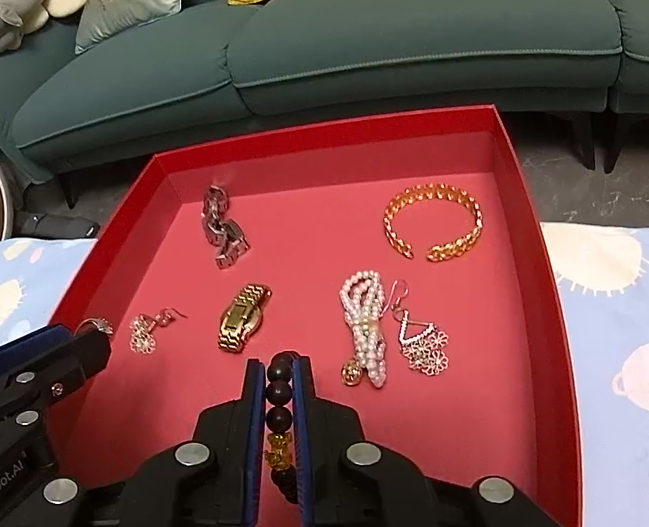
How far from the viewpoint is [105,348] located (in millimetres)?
159

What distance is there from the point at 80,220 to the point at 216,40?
654 mm

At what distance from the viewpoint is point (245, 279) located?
251 mm

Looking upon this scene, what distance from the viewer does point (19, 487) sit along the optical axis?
7.8 centimetres

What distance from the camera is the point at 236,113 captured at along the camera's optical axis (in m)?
0.778

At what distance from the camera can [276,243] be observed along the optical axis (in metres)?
0.265

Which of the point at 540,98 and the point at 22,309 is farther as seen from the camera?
the point at 540,98

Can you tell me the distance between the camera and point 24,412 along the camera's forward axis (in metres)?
0.102

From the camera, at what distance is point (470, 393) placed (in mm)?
172

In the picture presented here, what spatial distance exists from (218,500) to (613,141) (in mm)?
931

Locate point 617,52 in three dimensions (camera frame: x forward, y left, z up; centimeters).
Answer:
(51.7, -48.8, 33.5)

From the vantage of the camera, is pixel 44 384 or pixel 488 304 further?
pixel 488 304

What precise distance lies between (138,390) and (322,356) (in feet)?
0.337

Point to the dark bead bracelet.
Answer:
[280, 413]

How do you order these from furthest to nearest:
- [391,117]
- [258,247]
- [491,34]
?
[491,34] > [258,247] > [391,117]

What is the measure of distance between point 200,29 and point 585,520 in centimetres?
95.1

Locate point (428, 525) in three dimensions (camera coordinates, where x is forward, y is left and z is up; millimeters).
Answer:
(57, -17, -41)

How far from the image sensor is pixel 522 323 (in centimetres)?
18.6
